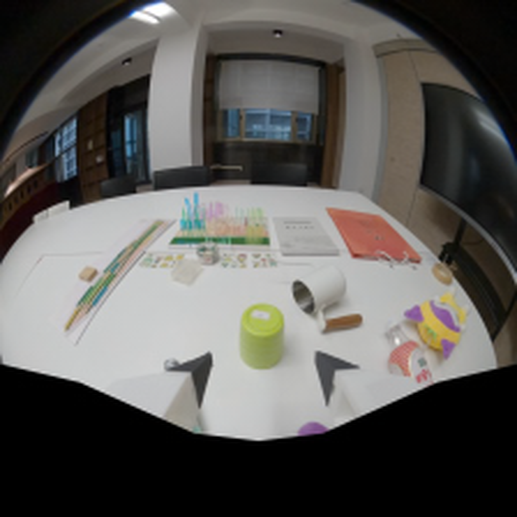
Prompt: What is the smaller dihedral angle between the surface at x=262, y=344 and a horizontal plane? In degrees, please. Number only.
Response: 84

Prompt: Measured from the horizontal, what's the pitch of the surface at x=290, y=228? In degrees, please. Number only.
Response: 1

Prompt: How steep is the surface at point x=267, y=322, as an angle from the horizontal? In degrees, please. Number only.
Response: 2

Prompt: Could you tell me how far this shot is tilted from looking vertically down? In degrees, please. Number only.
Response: 55

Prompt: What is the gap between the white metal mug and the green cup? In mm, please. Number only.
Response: 92

